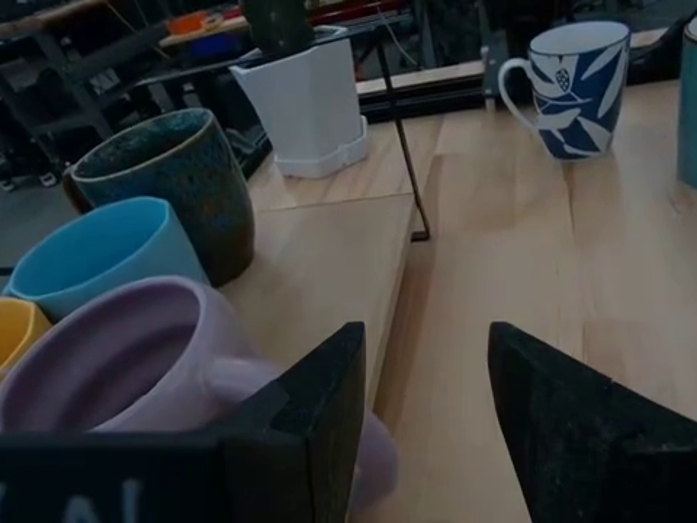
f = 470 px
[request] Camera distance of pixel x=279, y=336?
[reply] 0.31 m
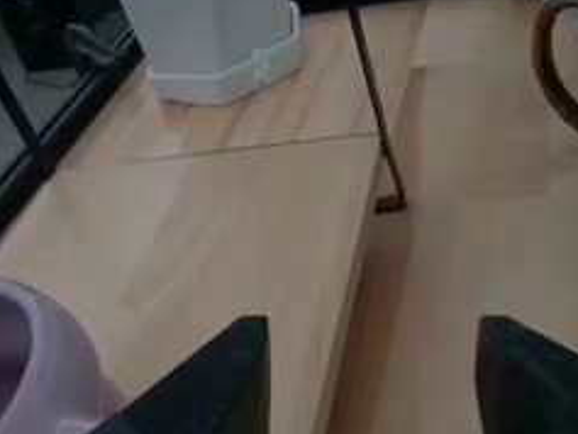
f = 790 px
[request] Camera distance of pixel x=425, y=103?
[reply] 0.50 m
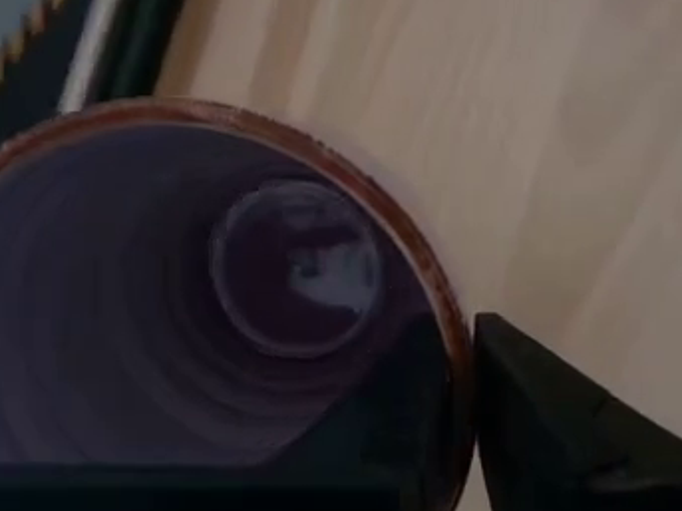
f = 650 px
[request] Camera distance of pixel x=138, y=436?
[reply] 0.14 m
